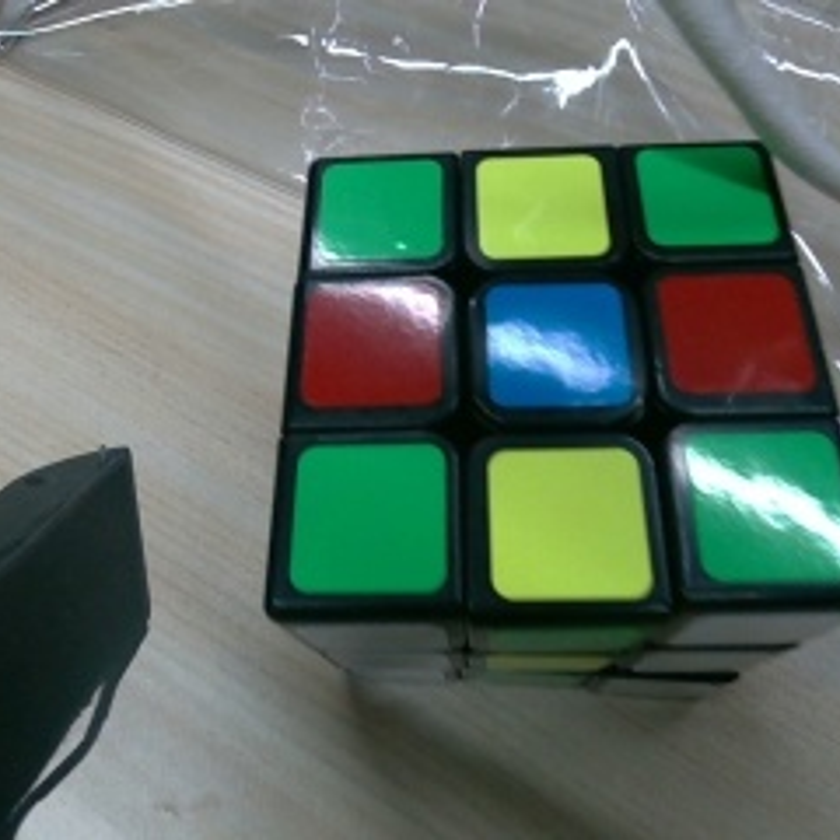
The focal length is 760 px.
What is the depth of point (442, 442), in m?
0.08
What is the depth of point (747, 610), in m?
0.07
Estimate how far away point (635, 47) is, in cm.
17.5
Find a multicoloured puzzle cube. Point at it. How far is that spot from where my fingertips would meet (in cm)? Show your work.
Where the fingertips would meet: pixel (503, 463), depth ≈ 11.2 cm
Multicoloured puzzle cube: pixel (572, 512), depth ≈ 7.2 cm
Forward = object depth - fingertip depth = 7.2 - 11.2 = -4.0 cm
Right of the fingertips ≈ 0.3 cm
Down from the fingertips ≈ 0.2 cm
Distance = √(forward² + right² + down²) = √((-4.0)² + 0.3² + 0.2²) = 4.0 cm
